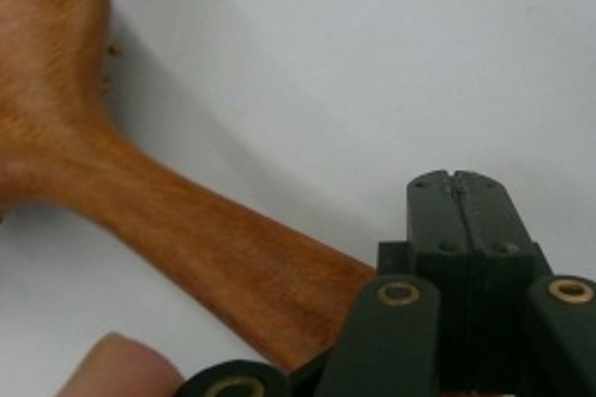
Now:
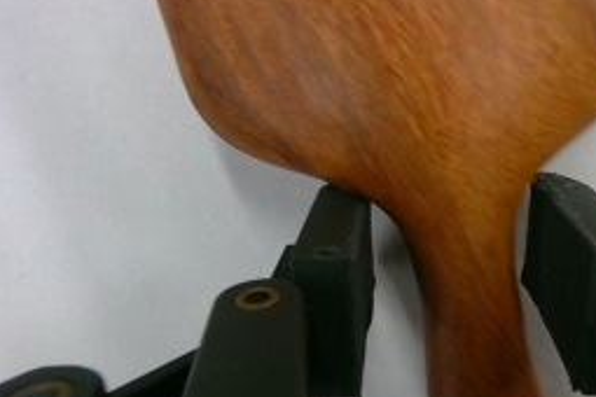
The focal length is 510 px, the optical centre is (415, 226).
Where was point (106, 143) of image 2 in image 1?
out of view
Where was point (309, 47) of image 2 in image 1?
out of view
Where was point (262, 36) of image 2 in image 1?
out of view
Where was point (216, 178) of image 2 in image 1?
out of view
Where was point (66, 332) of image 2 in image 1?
out of view
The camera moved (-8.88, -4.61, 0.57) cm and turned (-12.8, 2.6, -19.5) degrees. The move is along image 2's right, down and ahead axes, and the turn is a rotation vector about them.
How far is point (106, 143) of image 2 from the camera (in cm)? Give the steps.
In image 1: out of view, so can't triangulate
Depth ≈ 11.2 cm
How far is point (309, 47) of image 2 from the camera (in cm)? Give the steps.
In image 1: out of view, so can't triangulate
Depth ≈ 8.5 cm
